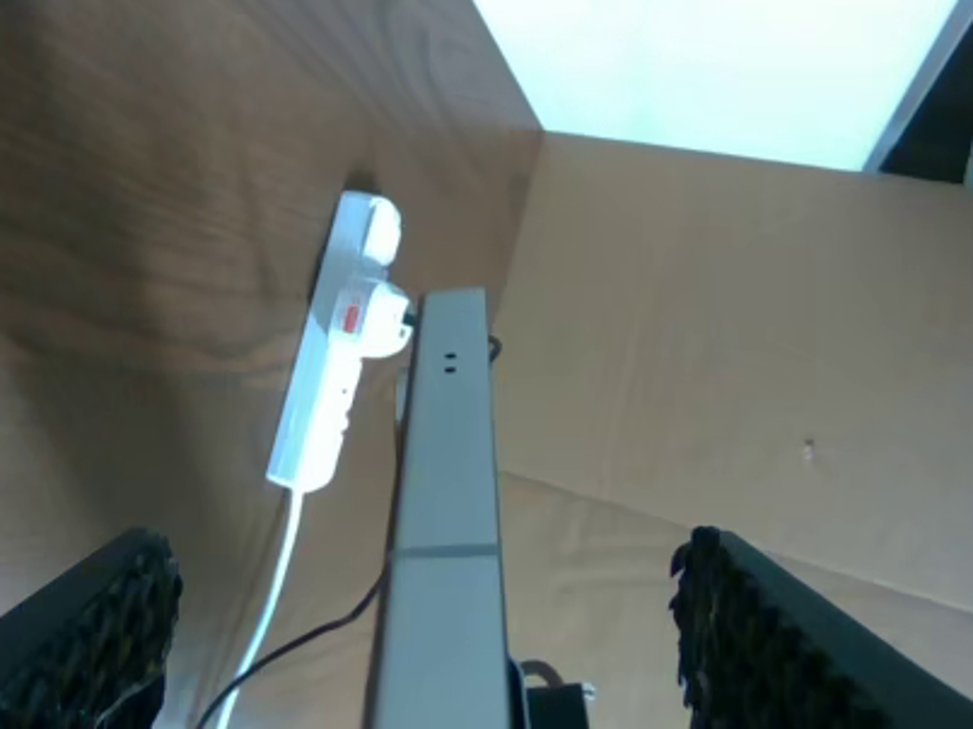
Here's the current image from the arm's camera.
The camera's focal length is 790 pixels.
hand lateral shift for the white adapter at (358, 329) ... Left 5 centimeters
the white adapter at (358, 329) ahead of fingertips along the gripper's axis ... 37 centimeters
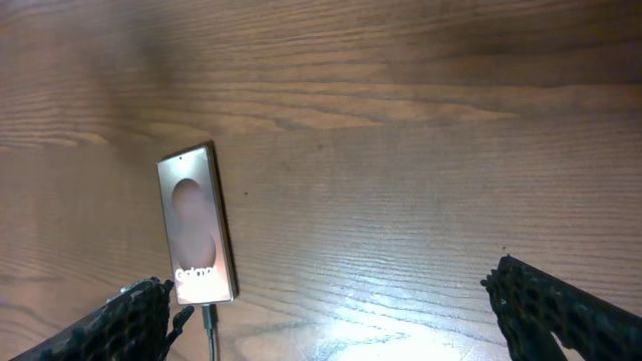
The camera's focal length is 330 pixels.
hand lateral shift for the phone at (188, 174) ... Left 14 centimeters
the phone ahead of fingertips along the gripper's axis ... 25 centimeters
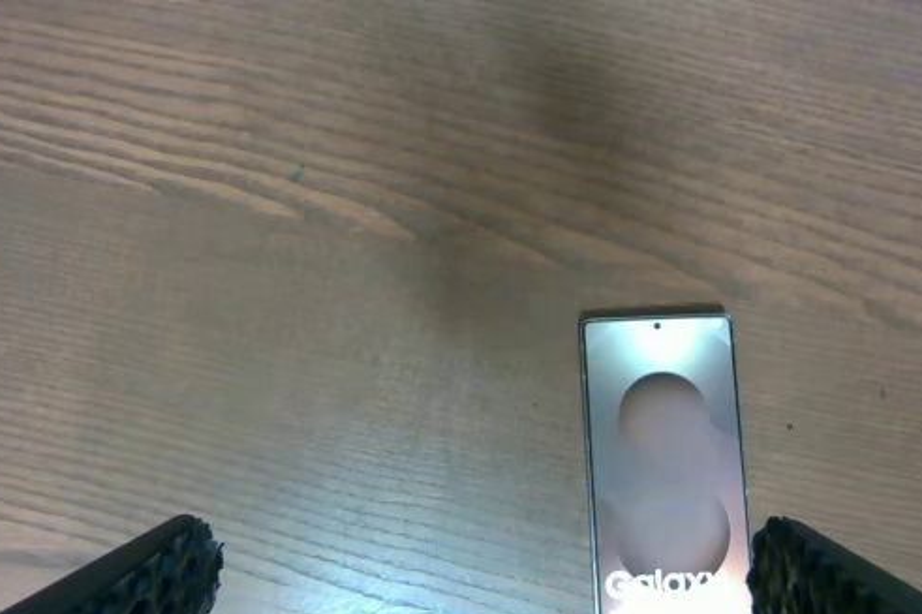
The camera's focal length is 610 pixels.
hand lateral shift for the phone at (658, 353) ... Right 8 centimeters
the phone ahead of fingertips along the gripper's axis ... 20 centimeters
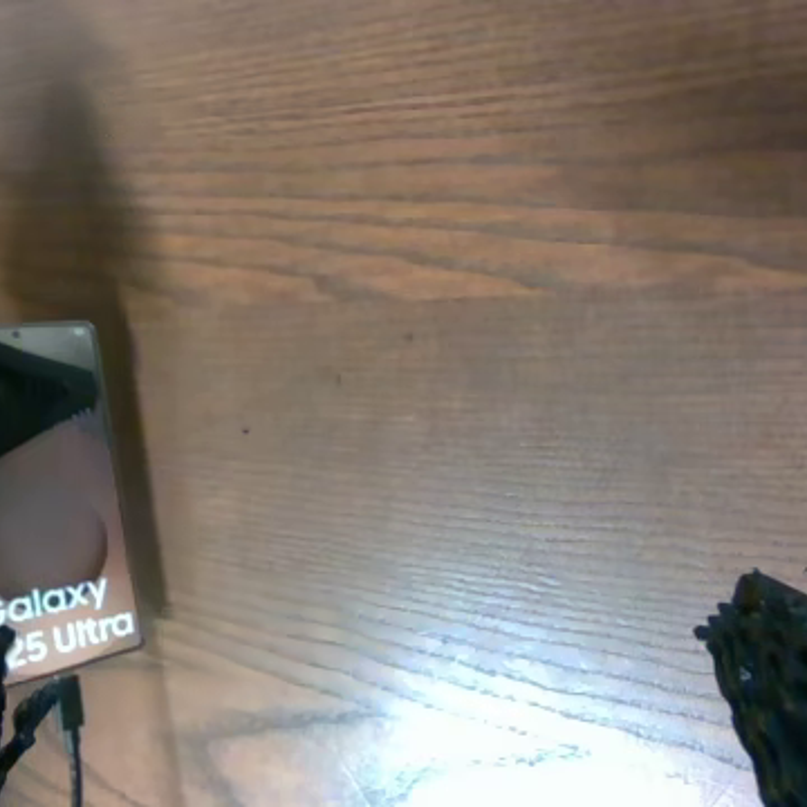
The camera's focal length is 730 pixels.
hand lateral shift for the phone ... Left 14 centimeters
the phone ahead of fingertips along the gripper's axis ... 21 centimeters
